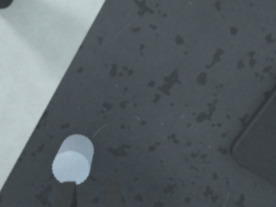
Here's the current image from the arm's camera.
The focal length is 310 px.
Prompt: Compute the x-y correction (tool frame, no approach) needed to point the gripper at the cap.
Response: 1.2 centimeters left, 0.3 centimeters up.

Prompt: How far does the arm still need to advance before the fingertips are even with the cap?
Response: 3.7 centimeters.

